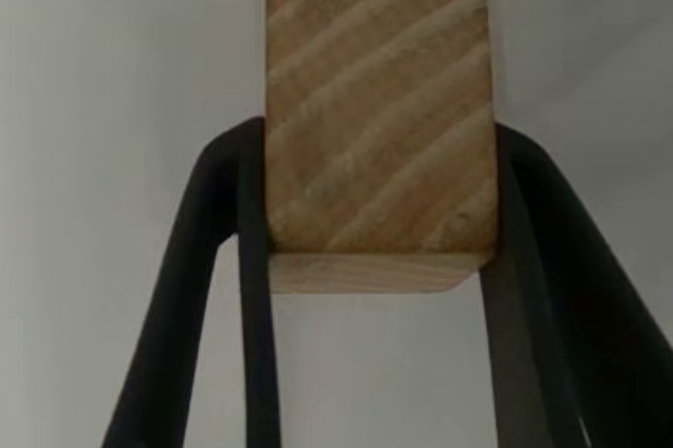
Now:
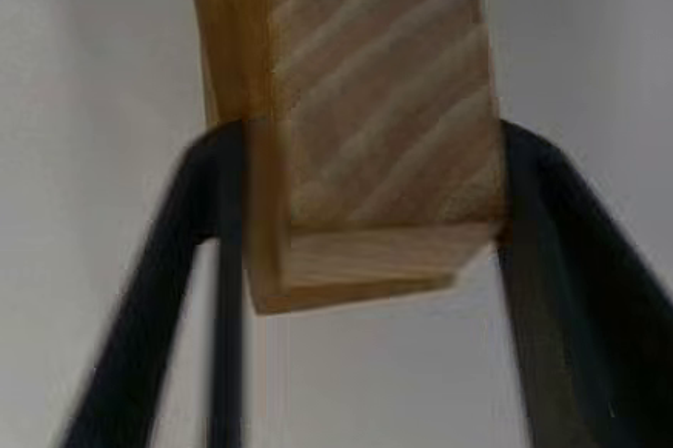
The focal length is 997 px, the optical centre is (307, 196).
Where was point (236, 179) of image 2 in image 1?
on the gripper
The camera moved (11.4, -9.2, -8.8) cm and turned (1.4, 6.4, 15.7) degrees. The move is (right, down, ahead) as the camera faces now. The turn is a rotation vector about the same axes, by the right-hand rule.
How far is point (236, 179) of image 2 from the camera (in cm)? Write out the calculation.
Same point in image 1: it moves with the camera, so can't triangulate
Depth ≈ 11.0 cm
